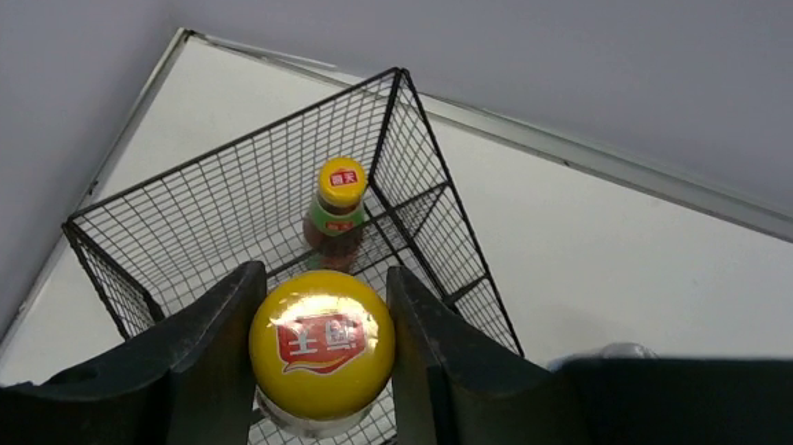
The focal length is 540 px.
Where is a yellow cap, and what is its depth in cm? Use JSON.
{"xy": [320, 334], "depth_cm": 11.3}
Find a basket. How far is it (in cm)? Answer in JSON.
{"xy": [190, 238], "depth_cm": 57.3}
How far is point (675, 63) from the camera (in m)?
0.516
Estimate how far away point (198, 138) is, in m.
0.628
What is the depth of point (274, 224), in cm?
58.8
